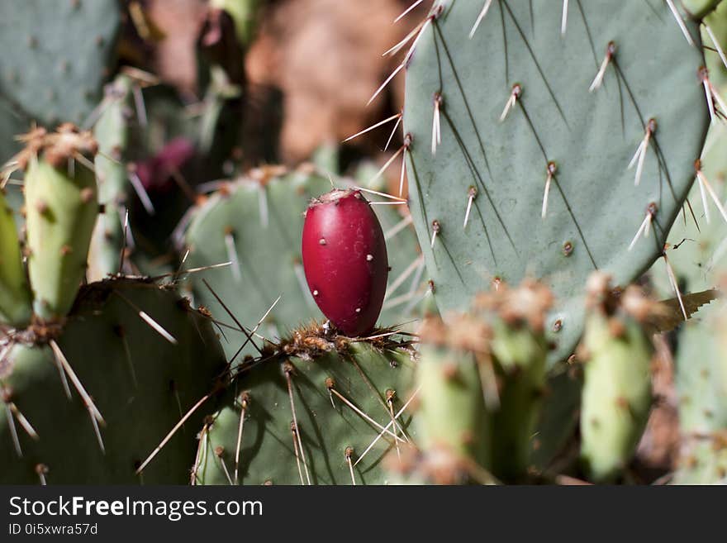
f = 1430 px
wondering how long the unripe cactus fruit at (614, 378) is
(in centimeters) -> 6.2 centimeters
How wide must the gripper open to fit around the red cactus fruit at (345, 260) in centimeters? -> 3.1 centimeters
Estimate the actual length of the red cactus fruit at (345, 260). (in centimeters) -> 5.6 centimeters
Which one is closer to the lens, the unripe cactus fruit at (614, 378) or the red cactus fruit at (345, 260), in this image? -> The unripe cactus fruit
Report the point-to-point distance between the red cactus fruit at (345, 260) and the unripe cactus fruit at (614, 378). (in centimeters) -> 14.1 centimeters
